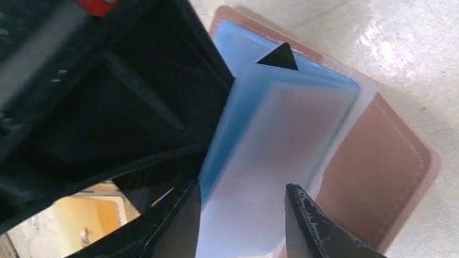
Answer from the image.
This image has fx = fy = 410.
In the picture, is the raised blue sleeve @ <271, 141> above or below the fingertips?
above

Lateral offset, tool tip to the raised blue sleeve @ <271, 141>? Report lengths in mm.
right: 11mm

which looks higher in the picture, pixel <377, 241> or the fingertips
the fingertips

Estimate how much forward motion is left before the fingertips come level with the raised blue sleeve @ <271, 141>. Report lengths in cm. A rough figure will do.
2cm

